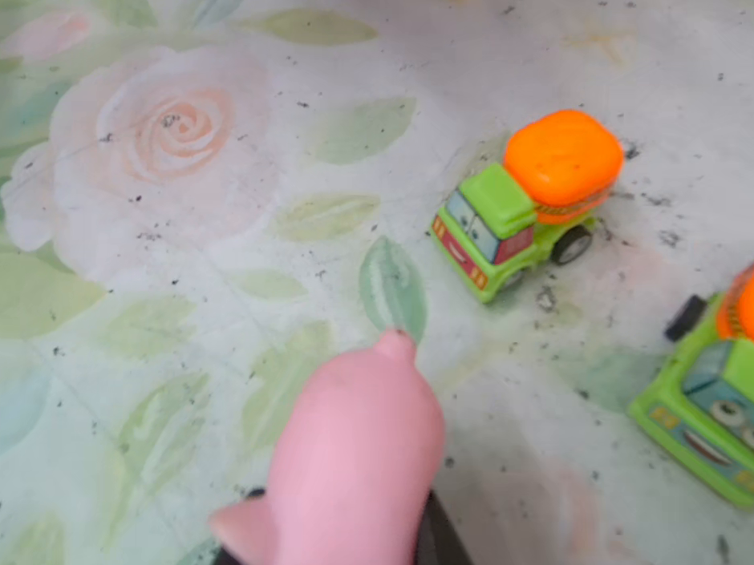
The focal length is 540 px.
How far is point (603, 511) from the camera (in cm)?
12.7
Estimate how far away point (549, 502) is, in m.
0.129
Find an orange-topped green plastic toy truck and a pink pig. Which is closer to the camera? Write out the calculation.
Orange-topped green plastic toy truck: pixel (516, 219), depth ~ 14.2 cm
Pink pig: pixel (324, 537), depth ~ 7.9 cm
Compare the depths: 7.9 < 14.2
Closer: pink pig
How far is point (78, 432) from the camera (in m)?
0.147
